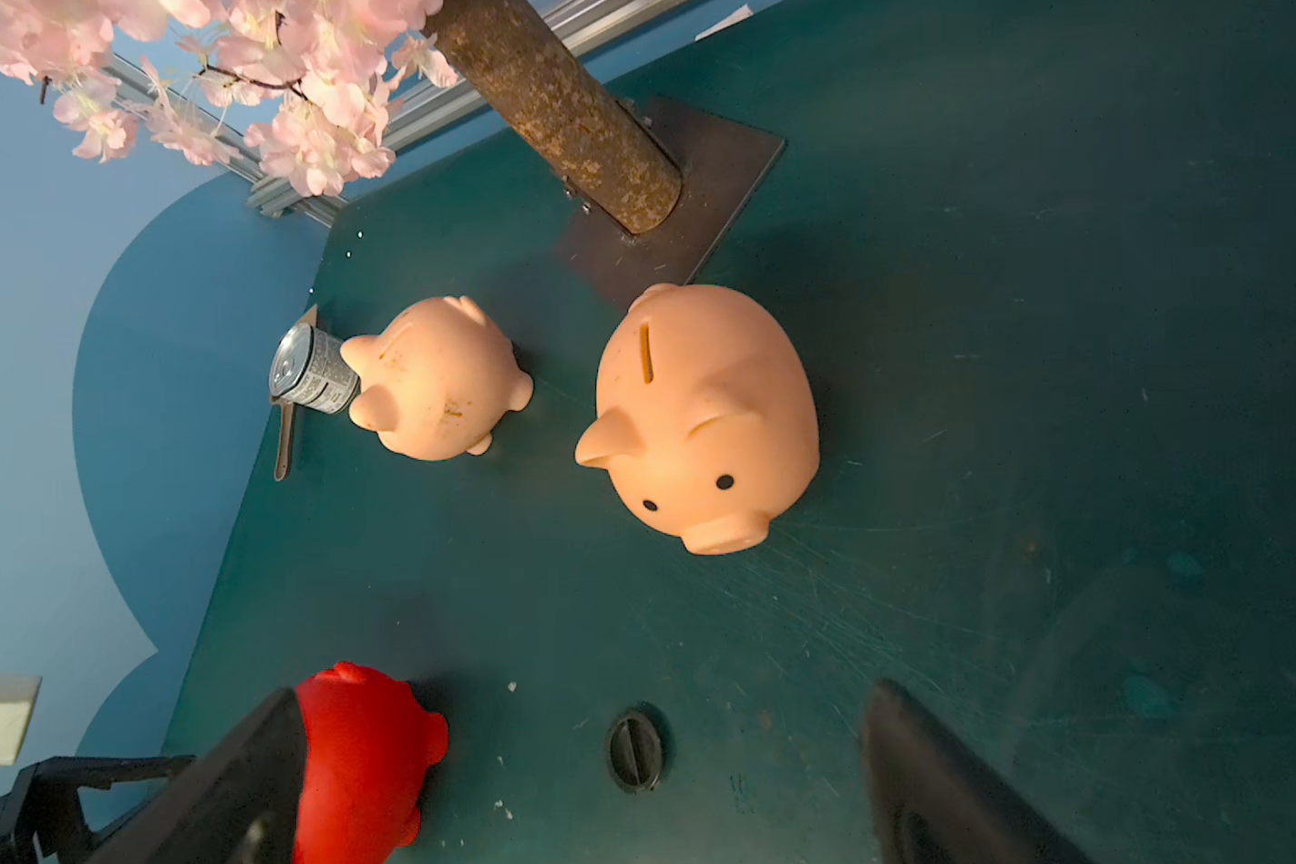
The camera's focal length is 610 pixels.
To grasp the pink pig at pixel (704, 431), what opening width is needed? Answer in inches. 4.2 in
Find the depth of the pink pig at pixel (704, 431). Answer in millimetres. 251 mm
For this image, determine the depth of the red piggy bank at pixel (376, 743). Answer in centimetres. 36.4 cm
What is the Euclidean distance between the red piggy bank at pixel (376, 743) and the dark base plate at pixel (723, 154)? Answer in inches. 16.4 in
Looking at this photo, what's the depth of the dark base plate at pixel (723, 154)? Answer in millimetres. 427 mm
